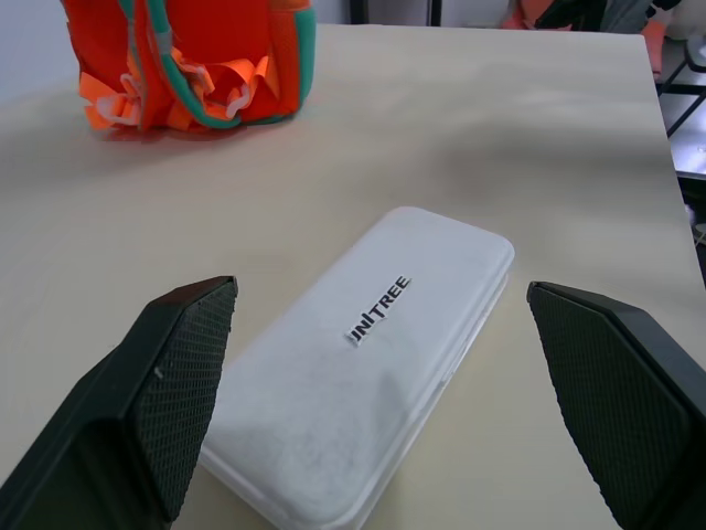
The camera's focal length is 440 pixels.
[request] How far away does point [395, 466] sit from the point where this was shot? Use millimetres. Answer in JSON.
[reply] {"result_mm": 159}
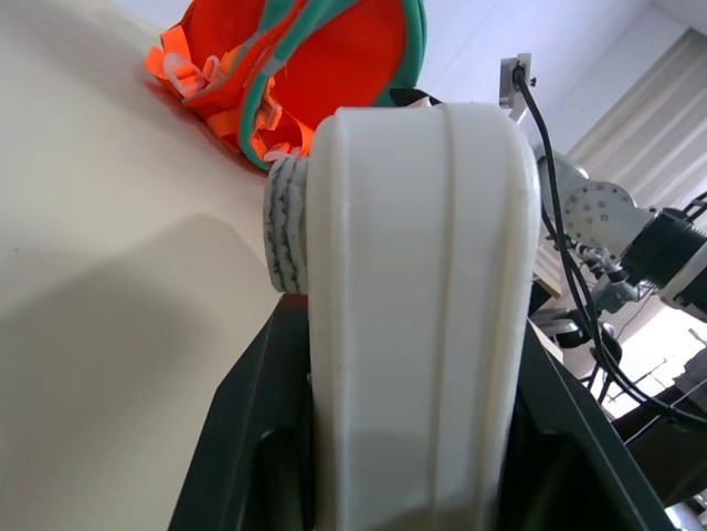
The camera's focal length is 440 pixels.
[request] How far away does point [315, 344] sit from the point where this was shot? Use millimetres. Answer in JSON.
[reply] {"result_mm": 61}
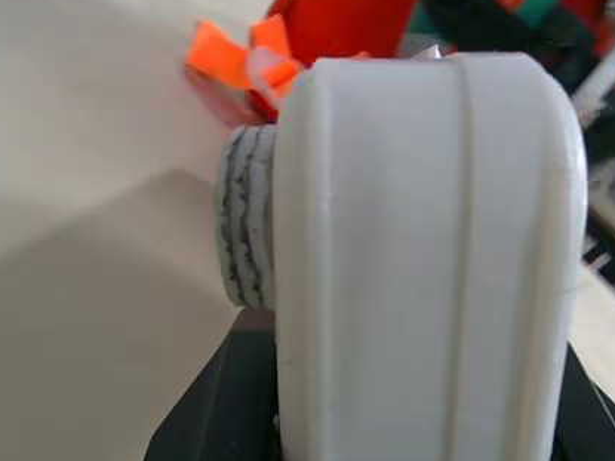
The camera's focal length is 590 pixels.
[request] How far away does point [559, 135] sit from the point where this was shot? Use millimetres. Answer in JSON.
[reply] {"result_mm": 59}
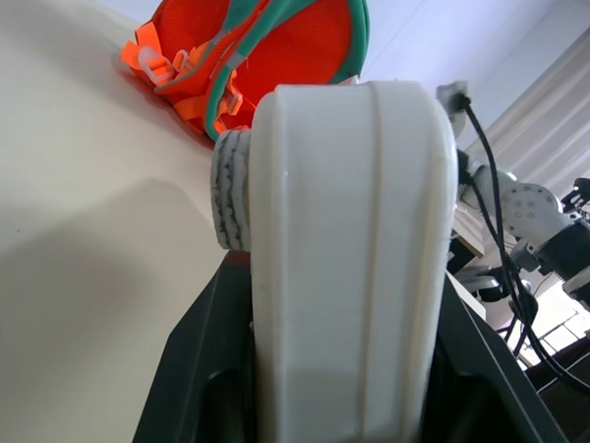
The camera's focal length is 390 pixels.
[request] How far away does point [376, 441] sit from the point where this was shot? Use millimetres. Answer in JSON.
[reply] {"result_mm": 60}
